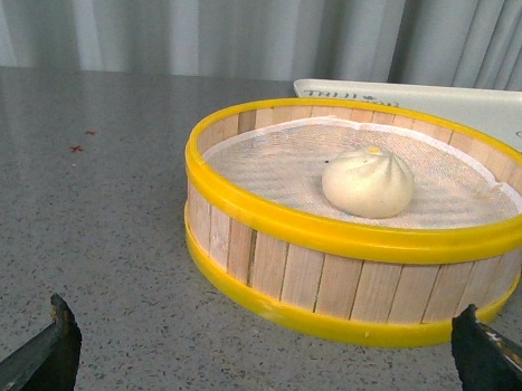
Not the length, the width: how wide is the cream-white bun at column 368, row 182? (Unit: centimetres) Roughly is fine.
6
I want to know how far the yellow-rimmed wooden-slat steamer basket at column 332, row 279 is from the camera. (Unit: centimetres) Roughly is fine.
21
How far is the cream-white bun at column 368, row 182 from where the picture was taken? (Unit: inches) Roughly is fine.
11
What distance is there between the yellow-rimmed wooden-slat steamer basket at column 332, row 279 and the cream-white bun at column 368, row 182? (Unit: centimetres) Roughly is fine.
9
